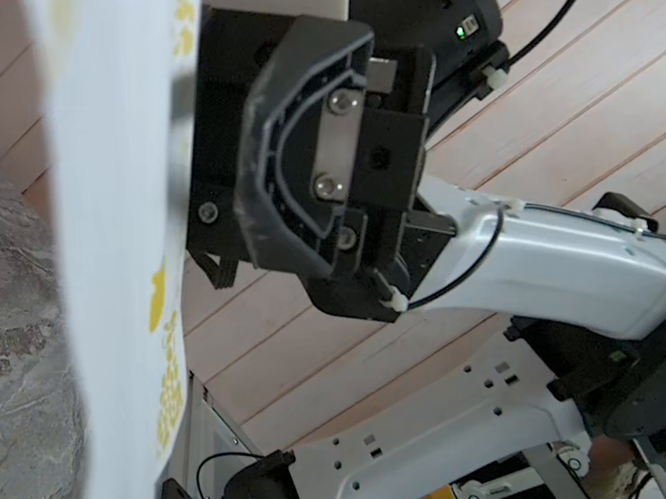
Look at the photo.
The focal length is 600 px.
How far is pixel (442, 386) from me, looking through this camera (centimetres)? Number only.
51.3
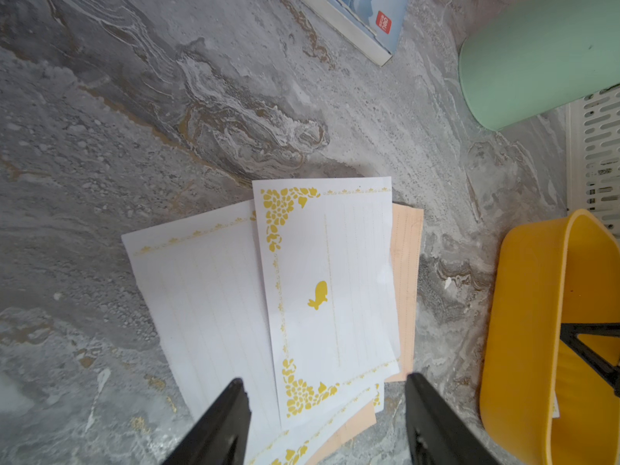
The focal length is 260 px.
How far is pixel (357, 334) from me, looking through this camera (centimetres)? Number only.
18.8
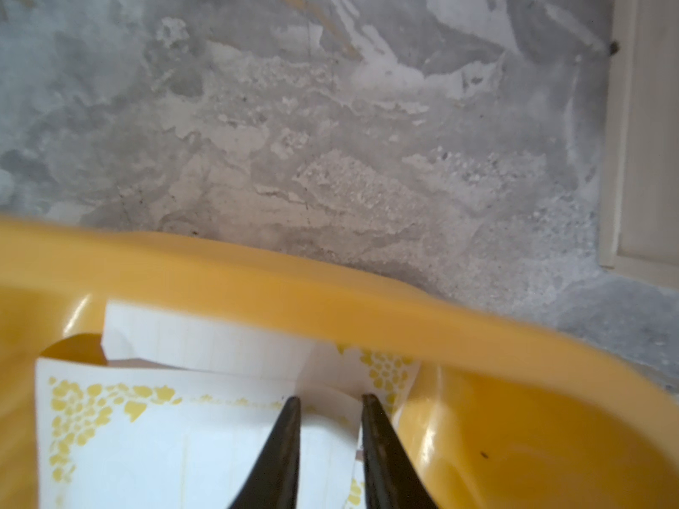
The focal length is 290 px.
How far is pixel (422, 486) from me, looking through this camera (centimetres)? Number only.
6.1
